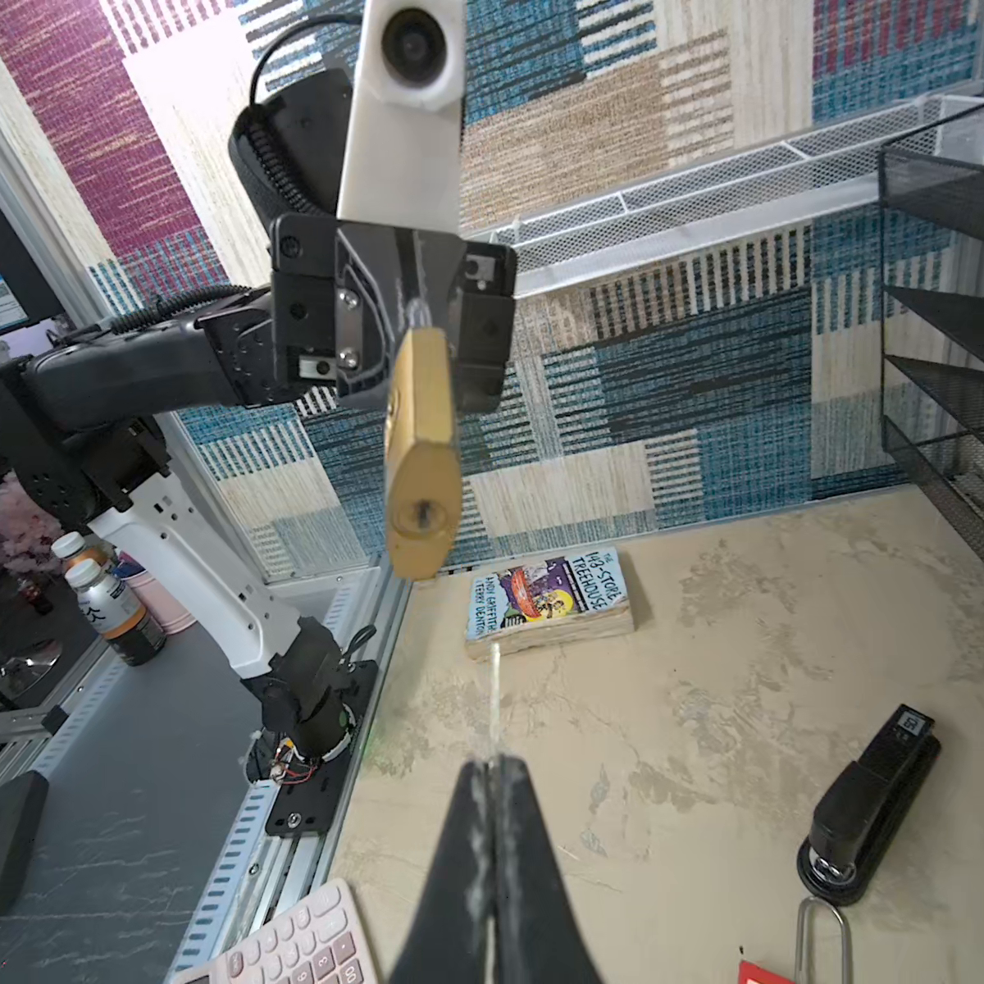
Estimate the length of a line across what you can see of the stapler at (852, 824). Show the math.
Physical span ≈ 15.1 cm
Opposite edges: (815, 894), (914, 710)
Span in pixels = sqrt((914 - 815)^2 + (894 - 710)^2) = 209 px
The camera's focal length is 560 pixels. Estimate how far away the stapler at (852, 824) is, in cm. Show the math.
Distance = focal length * physical span / span in pixels = 560 * 15.1 / 209 = 40.5 cm
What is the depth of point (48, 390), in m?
0.391
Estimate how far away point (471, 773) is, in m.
0.089
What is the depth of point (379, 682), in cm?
68.1
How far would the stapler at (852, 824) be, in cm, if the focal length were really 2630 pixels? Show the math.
Distance = focal length * physical span / span in pixels = 2630 * 15.1 / 209 = 190.0 cm
